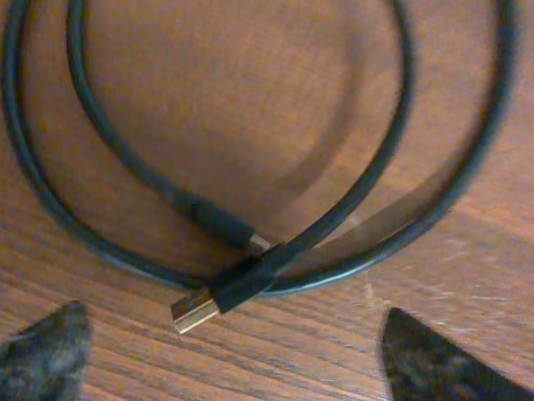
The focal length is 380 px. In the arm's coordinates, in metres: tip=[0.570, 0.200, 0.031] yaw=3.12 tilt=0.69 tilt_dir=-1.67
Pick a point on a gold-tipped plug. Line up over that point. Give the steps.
Gold-tipped plug: at (193, 311)
Going straight down, the gripper lands at: (234, 316)
Error right in the image ≈ -0.013 m
Error up in the image ≈ 0.001 m
Image right, in the arm's axes = (cos(yaw), sin(yaw)) = (cos(3.12), sin(3.12)) = (-1.000, 0.022)
Image up, in the arm's axes = (-sin(yaw), cos(yaw)) = (-0.022, -1.000)
Move = error right · image right + error up · image up = -0.013 · (-1.000, 0.022) + 0.001 · (-0.022, -1.000) = (0.013, -0.001) m
New position = tip + move = (0.570, 0.200) + (0.013, -0.001) = (0.583, 0.199) m
Length of the move = √(0.013² + (-0.001)²) = 0.013 m
Lined up already (within 0.02 m)? 0.013 < 0.02, so yes
